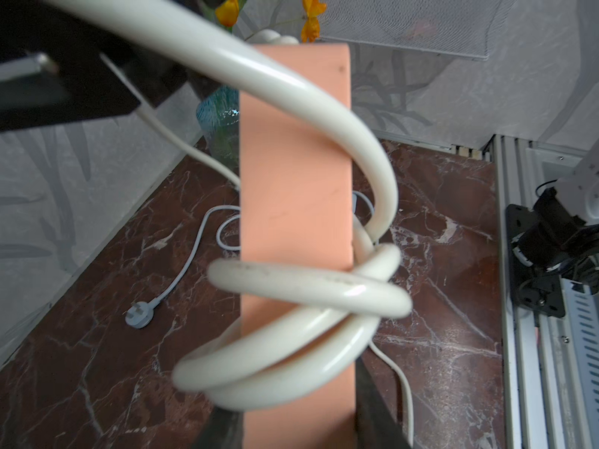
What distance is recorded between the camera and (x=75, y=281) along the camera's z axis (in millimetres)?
464

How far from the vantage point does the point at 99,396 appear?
1.201ft

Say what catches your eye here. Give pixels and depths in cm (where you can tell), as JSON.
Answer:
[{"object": "peach power strip", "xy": [295, 155], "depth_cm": 6.7}, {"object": "white cord", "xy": [315, 281]}]

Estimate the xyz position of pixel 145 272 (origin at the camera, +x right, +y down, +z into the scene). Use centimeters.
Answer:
(-28.5, 8.2, 46.8)

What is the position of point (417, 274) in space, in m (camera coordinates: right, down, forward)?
(0.206, 0.082, 0.438)

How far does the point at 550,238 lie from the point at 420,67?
42.5 centimetres

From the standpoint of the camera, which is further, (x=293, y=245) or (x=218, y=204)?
(x=218, y=204)

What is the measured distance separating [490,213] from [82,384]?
29.61 inches

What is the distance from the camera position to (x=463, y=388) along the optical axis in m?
0.347

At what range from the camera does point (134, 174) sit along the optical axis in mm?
563

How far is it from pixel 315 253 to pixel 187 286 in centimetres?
44.4

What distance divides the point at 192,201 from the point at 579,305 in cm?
71.6

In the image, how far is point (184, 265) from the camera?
0.472m

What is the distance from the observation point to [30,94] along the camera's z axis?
0.076 meters

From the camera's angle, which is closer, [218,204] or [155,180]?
[218,204]

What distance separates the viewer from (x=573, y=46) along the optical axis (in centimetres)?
45.7

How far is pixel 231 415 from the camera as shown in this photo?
0.217 ft

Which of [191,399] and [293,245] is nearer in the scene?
[293,245]
